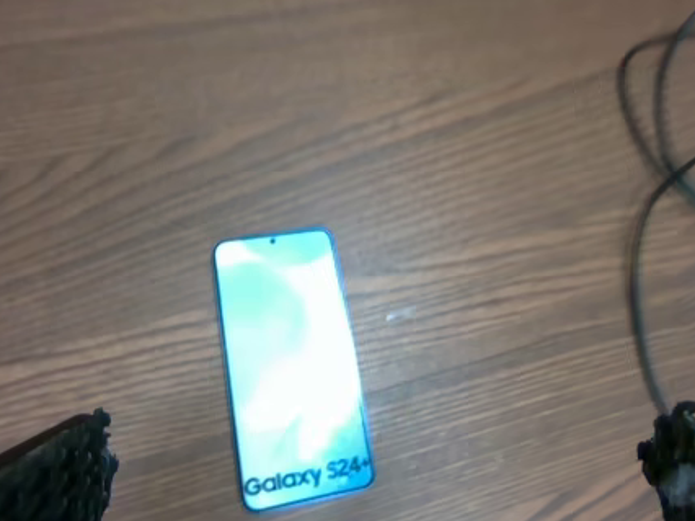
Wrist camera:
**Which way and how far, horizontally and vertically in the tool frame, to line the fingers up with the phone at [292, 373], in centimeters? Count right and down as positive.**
[-4.3, 12.8]

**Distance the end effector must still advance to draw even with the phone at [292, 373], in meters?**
0.182

